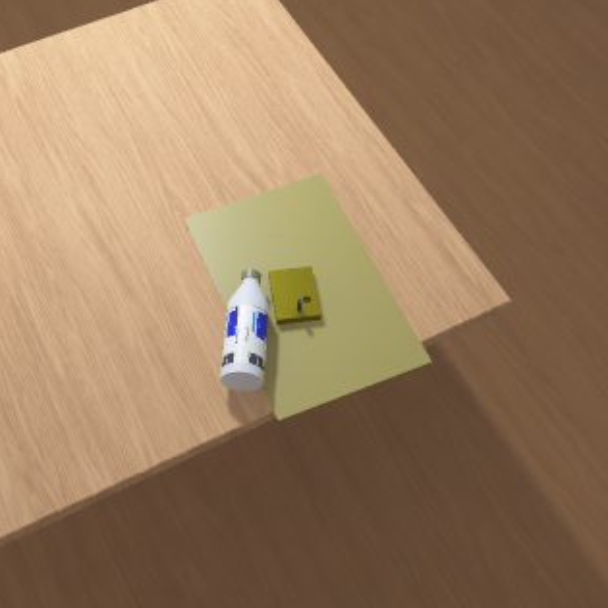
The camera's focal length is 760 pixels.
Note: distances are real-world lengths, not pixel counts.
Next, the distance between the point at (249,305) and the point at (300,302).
7.9cm

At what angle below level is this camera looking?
58 degrees

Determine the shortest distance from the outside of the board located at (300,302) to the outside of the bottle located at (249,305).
1.3cm

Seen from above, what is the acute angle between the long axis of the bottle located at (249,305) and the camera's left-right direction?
88 degrees

